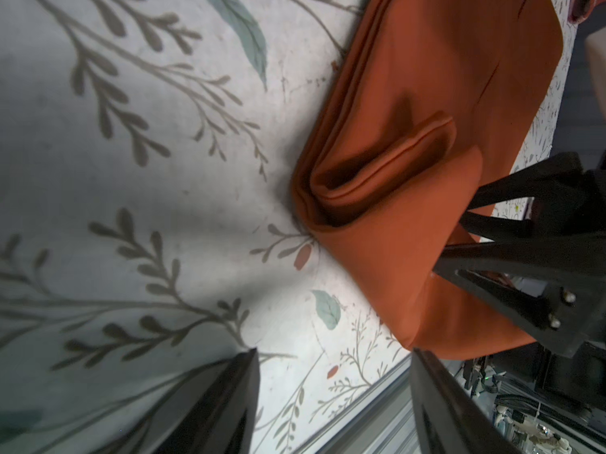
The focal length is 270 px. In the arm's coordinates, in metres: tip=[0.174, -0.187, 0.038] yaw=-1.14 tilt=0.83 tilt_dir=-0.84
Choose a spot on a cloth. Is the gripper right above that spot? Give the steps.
Cloth: pixel (441, 89)
Spot straight below the gripper: (285, 330)
Offset right in the picture ≈ 0.107 m
Offset up in the picture ≈ 0.098 m
Picture right, in the arm's axes = (cos(yaw), sin(yaw)) = (cos(-1.14), sin(-1.14)) = (0.418, -0.909)
Picture up, in the arm's axes = (-sin(yaw), cos(yaw)) = (0.909, 0.418)
Move = offset right * picture right + offset up * picture up = 0.107 * (0.418, -0.909) + 0.098 * (0.909, 0.418) = (0.134, -0.056) m
Goal = tip + move = (0.174, -0.187) + (0.134, -0.056) = (0.308, -0.243) m
Length of the move = sqrt(0.134^2 + (-0.056)^2) = 0.145 m
Lined up (within 0.02 m)? 0.145 >= 0.02, so no
